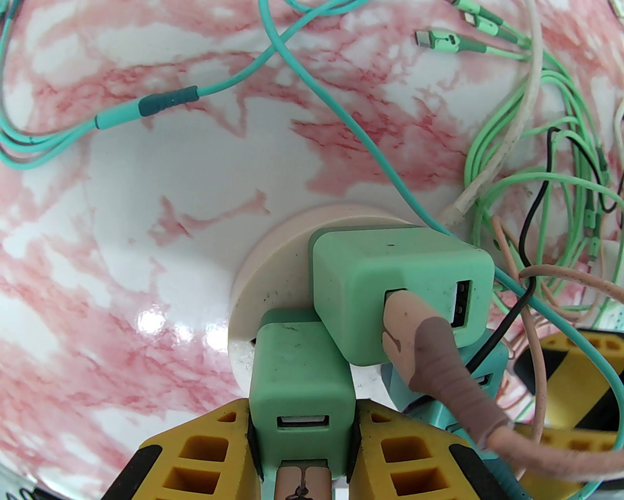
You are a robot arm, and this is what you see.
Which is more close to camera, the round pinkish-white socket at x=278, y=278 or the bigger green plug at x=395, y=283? Going with the bigger green plug.
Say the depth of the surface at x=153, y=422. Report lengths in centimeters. It's roughly 15.4 centimeters from the lens.
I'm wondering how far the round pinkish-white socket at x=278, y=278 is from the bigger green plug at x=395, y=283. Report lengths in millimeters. About 46 millimeters.
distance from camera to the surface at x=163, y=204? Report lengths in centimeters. I'd estimate 12.6 centimeters.
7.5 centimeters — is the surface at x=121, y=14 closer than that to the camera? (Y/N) N
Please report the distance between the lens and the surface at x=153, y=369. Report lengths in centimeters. Roughly 14.5 centimeters from the viewpoint.
